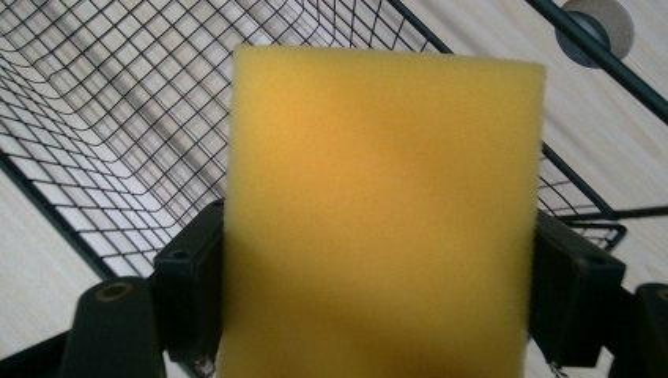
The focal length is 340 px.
the yellow sponge at (x=378, y=213) distance to camera = 6.8 centimetres.
the spot at pixel (x=438, y=323) camera depth = 7.0 centimetres.
front-most of the spot at pixel (x=196, y=329), the spot at pixel (x=161, y=202) = The spot at pixel (x=196, y=329).
measured depth of the spot at pixel (x=549, y=169) = 20.5 centimetres.
the spot at pixel (x=309, y=129) z-depth = 6.6 centimetres.
true distance the yellow sponge at (x=378, y=213) to the spot at pixel (x=438, y=323) = 2.6 centimetres.
